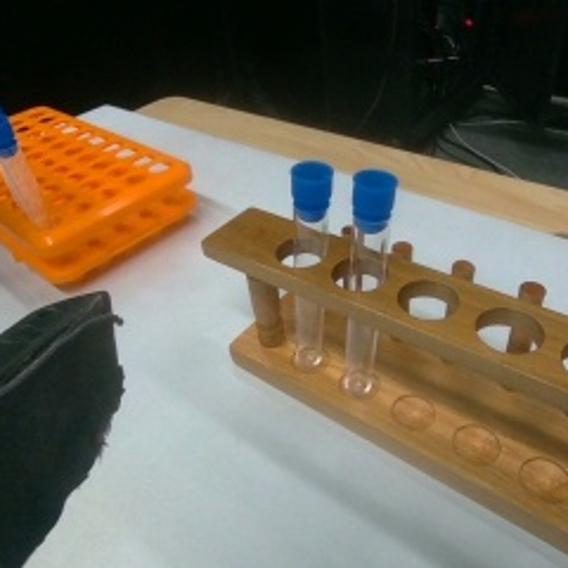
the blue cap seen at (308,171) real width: 1.4 centimetres
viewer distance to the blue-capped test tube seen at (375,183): 18.3 centimetres
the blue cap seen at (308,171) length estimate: 2.2 centimetres
